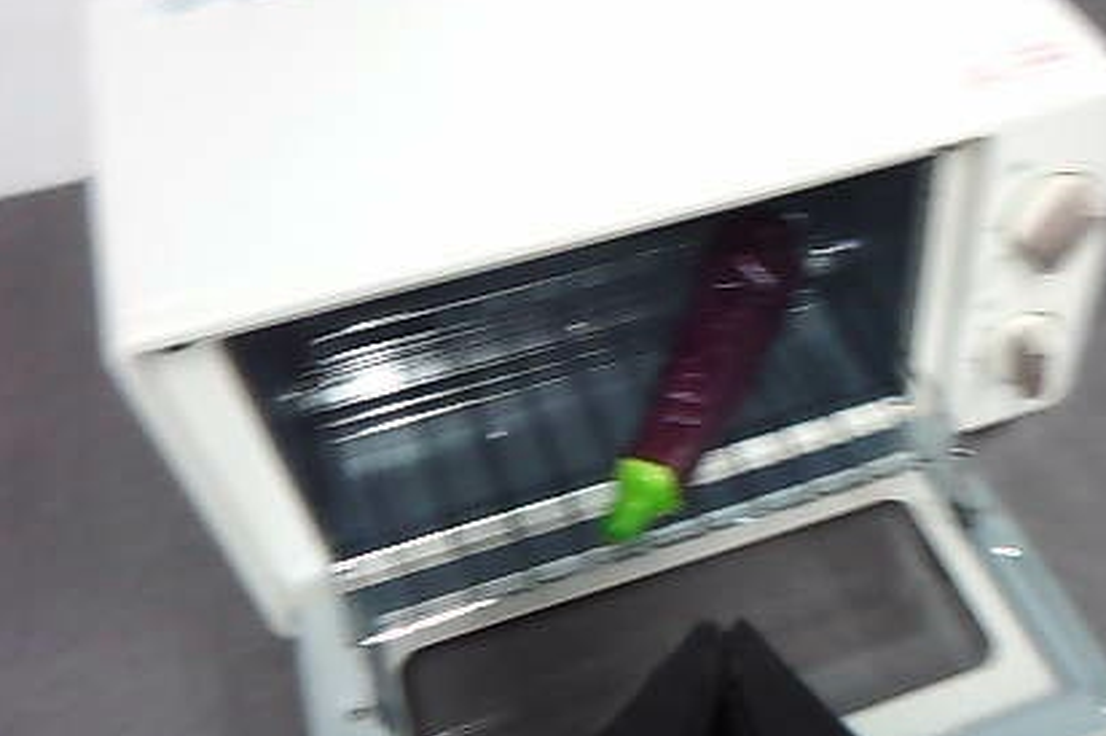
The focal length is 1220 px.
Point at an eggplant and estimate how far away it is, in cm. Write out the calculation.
Position in the image: (750, 267)
Opposite edges: (665, 364), (741, 397)
Span in pixels = √((741 − 665)² + (397 − 364)²) = 83 px
Actual span ≈ 3.4 cm
Distance = focal length × actual span ÷ span in pixels = 1220 × 3.4 ÷ 83 = 50.0 cm
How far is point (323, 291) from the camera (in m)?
0.376
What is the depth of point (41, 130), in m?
0.719
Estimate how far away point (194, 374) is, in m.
0.385
